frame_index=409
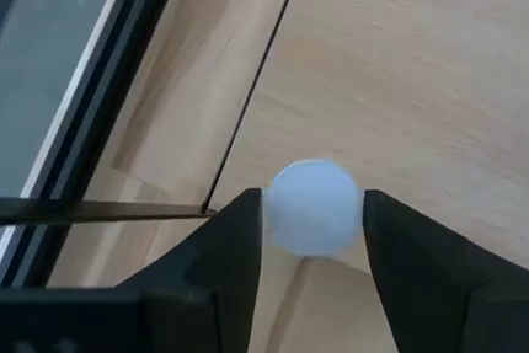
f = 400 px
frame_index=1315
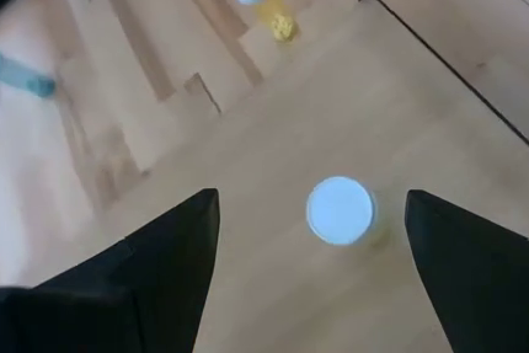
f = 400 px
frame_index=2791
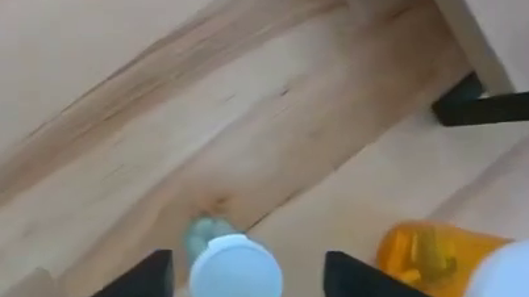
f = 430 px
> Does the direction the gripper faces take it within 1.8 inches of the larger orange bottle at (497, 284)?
No.
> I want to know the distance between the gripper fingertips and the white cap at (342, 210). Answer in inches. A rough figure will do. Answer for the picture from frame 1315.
2 inches.
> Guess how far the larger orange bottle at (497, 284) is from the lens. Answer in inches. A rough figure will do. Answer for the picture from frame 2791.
5 inches.
